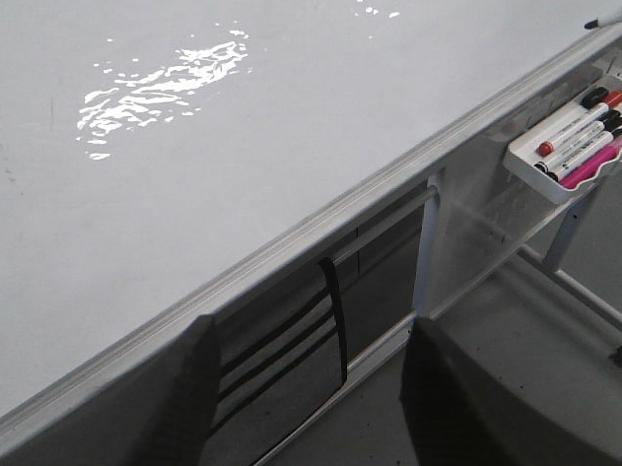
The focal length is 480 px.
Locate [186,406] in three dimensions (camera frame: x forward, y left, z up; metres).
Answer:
(0.088, 0.022, -0.031)

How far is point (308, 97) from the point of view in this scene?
0.31 metres

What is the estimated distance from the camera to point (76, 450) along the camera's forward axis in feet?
0.21

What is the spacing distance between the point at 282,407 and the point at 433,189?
0.29 metres

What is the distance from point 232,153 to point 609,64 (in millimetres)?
517

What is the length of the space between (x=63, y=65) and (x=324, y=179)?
0.16m

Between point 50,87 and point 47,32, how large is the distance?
27 mm

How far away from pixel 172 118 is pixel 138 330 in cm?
12.3

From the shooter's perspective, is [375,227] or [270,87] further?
[375,227]

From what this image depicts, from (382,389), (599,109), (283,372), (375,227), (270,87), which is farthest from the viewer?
(382,389)

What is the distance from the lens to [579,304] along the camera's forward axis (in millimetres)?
1158

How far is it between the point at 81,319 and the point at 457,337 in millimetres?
1007

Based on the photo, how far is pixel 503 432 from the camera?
7.1cm

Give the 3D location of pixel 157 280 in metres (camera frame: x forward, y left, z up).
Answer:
(0.284, 0.089, -0.027)

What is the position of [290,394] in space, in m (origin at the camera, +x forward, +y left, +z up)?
(0.542, 0.023, -0.176)

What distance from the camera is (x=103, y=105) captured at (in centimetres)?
25.6

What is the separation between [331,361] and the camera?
1.832ft

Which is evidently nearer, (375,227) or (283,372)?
(375,227)

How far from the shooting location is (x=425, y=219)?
0.52 metres

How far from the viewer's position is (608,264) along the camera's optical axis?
1206 mm

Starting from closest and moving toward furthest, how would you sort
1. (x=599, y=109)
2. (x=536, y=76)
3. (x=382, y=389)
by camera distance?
(x=536, y=76) < (x=599, y=109) < (x=382, y=389)

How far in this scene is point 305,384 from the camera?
0.55 meters

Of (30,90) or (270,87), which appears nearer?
(30,90)
